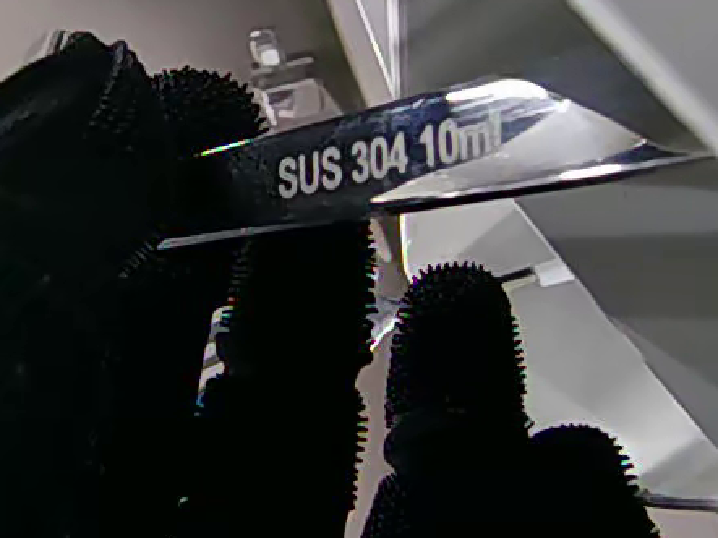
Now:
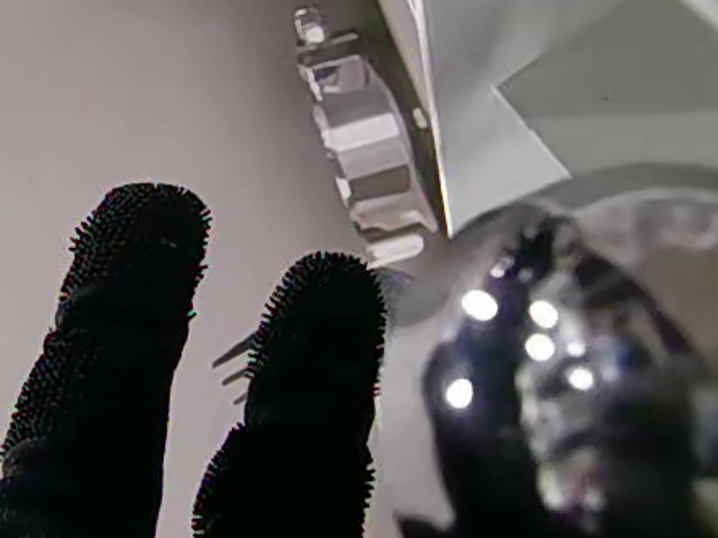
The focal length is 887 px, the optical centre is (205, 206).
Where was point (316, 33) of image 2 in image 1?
[271, 55]
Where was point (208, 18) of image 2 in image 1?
[160, 37]
